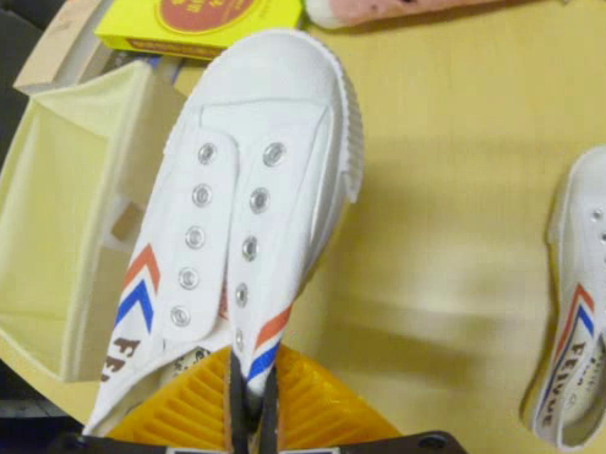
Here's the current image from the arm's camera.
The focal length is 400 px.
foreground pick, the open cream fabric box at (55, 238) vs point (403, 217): Point (403, 217).
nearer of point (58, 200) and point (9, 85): Point (58, 200).
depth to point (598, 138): 25.7 cm.
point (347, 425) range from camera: 9.4 cm.
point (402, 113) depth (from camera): 34.1 cm.
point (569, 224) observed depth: 23.3 cm.
